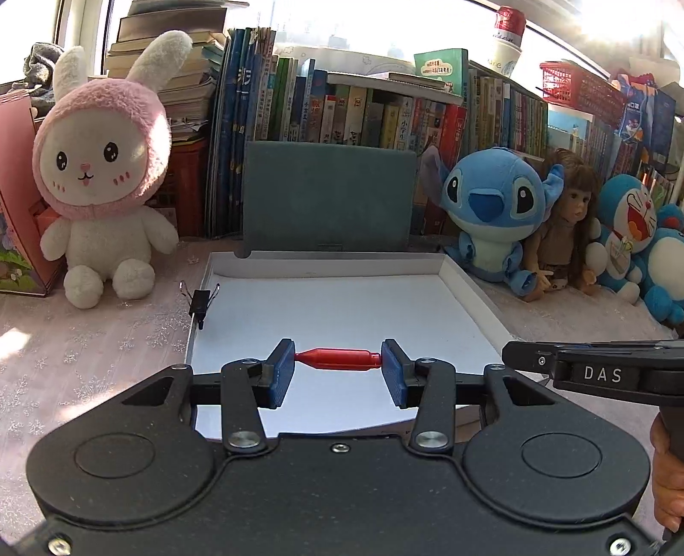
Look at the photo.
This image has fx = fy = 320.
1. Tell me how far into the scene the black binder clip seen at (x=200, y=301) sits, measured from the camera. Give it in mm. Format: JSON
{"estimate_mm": 265}
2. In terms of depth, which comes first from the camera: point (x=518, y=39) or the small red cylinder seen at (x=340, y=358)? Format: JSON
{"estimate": "small red cylinder seen at (x=340, y=358)"}
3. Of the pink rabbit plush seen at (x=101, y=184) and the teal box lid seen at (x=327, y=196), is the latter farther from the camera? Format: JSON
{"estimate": true}
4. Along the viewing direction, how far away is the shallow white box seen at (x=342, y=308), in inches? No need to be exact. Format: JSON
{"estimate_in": 14}
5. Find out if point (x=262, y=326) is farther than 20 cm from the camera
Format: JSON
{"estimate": true}
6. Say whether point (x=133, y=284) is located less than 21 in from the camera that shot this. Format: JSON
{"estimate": true}
